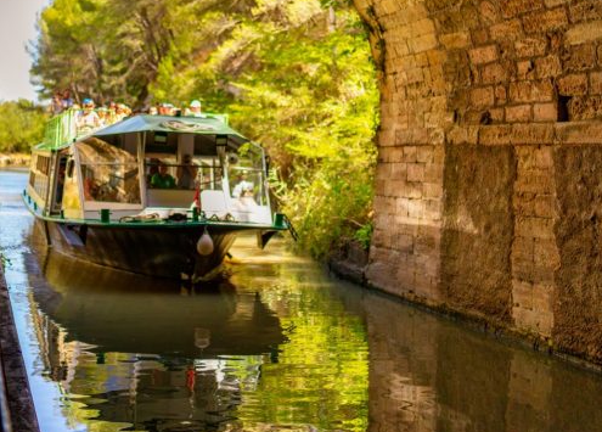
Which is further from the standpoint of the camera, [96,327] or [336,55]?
[336,55]

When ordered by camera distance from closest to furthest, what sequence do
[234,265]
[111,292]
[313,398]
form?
[313,398], [111,292], [234,265]

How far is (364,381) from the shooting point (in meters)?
9.07

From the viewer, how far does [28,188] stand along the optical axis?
25487 mm

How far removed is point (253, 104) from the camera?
69.9ft

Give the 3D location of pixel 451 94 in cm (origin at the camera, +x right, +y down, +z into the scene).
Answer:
(191, -155, 1212)

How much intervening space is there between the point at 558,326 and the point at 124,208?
8.31 m

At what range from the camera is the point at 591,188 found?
963 cm

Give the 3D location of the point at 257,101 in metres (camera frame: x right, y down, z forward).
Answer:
(-0.98, -2.56, 21.10)

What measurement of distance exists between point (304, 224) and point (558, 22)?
9.15 meters

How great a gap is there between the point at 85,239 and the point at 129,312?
3874 mm

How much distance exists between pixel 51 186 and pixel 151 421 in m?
12.4

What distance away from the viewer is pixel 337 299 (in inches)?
543

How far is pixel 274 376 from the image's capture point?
9212 millimetres

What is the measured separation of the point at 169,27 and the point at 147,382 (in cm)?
2313

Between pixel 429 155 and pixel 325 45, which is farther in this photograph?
pixel 325 45

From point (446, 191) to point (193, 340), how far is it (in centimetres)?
380

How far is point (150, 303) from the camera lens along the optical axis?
1331 centimetres

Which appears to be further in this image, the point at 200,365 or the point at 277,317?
the point at 277,317

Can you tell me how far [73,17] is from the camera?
4842 centimetres

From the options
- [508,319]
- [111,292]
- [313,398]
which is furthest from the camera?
[111,292]

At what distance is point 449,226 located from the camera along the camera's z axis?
1223 cm

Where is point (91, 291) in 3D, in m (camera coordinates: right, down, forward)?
(-3.18, 1.15, 14.31)
